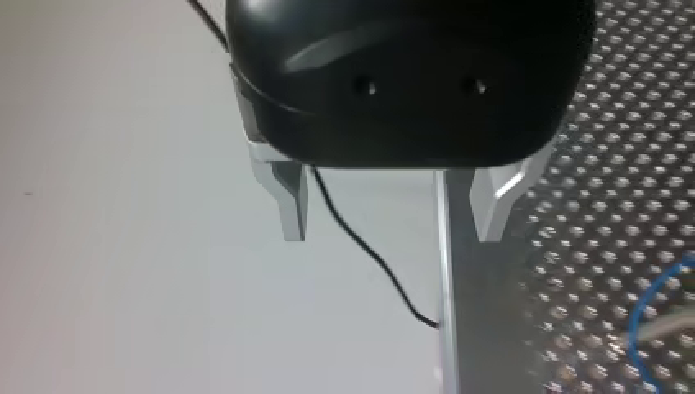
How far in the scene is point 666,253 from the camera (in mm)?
358

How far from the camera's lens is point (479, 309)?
1.145 feet

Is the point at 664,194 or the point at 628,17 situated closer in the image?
the point at 664,194

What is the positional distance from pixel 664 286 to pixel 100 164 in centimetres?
47.8

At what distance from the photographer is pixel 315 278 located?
41.6 centimetres

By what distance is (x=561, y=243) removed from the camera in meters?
0.365

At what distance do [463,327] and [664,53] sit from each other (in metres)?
0.299

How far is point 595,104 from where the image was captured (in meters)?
0.410

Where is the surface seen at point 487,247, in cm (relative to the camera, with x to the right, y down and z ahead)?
(9.9, 2.5, 36.6)

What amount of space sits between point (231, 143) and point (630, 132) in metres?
0.340

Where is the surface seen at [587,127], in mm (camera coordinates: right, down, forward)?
(188, -69, 402)

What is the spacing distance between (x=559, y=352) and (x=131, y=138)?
1.329 feet

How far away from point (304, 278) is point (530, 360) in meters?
0.185

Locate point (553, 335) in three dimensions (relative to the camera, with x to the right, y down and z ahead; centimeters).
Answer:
(13.6, 8.4, 34.0)

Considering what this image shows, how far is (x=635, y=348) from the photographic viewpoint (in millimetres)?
330

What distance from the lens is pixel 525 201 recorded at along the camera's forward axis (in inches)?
14.93

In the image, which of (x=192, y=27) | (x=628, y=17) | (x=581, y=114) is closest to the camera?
(x=581, y=114)

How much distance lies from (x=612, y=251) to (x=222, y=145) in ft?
1.106

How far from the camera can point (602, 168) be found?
38.7cm

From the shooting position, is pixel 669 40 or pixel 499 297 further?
pixel 669 40

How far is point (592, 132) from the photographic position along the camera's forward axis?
400 millimetres

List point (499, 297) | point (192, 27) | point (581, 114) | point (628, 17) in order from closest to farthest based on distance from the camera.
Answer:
1. point (499, 297)
2. point (581, 114)
3. point (628, 17)
4. point (192, 27)
